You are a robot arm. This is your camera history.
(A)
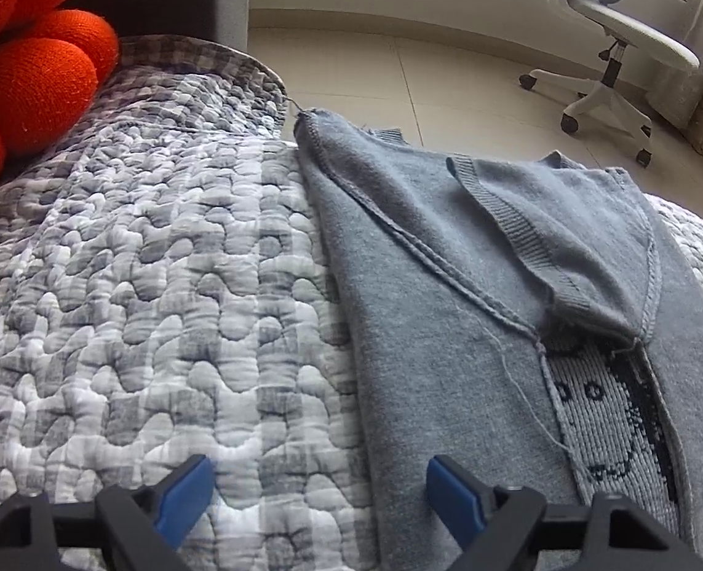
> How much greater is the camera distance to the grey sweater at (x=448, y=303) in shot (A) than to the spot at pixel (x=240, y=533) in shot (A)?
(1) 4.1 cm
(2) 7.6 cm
2
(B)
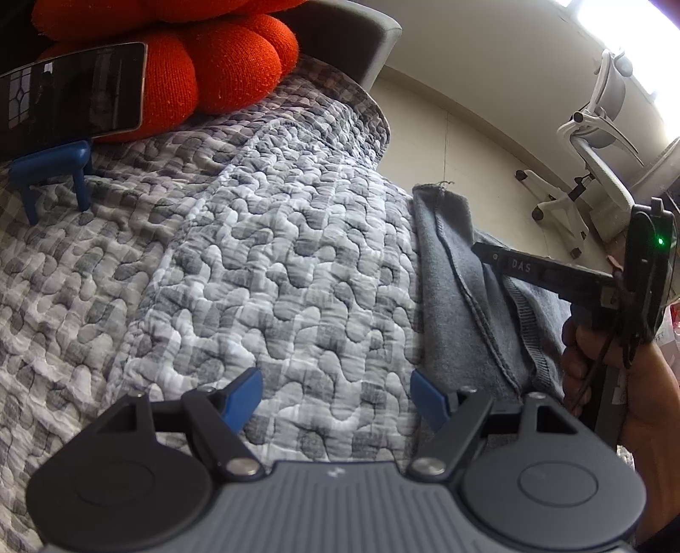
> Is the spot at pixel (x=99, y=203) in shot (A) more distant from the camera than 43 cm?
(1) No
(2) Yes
1
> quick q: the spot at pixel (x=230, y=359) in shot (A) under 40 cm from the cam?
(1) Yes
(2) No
1
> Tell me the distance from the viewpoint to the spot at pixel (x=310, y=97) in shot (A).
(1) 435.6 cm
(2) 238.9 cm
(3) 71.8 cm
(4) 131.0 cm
4
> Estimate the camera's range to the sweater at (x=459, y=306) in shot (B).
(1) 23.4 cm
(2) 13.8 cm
1
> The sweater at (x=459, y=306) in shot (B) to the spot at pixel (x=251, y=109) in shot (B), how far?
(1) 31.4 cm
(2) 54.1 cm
1
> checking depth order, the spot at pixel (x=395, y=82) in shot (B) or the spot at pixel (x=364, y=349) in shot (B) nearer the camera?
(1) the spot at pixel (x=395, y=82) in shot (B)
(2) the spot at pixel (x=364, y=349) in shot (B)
2
